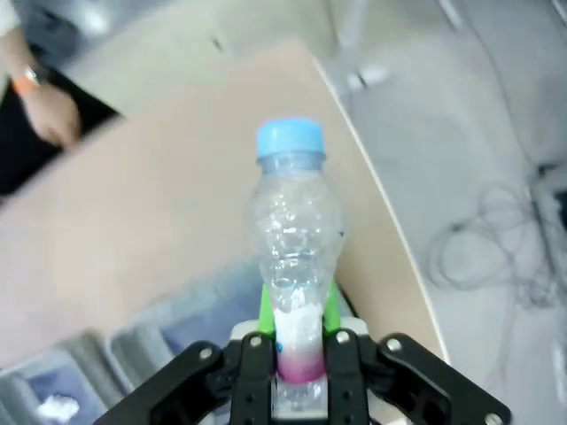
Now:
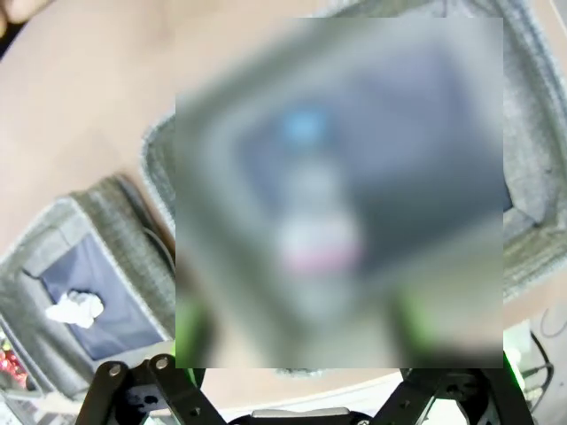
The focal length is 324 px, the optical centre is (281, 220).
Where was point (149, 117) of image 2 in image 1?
[109, 298]
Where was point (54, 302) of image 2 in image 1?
[40, 399]
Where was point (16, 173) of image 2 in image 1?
[11, 304]
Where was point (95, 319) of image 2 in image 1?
[72, 416]
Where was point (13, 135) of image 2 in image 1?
[8, 275]
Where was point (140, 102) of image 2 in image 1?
[102, 286]
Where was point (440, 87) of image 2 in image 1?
hidden
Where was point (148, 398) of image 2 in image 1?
on the gripper
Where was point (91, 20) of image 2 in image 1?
[65, 214]
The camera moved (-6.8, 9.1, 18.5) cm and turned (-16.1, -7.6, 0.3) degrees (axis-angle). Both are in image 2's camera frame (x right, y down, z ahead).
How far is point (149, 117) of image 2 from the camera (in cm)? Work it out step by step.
Same point in image 1: (109, 298)
Lens distortion: too large to triangulate
Estimated depth: about 28.7 cm
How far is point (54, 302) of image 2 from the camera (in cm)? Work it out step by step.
Same point in image 1: (40, 399)
Lens distortion: too large to triangulate
Estimated depth: about 38.7 cm
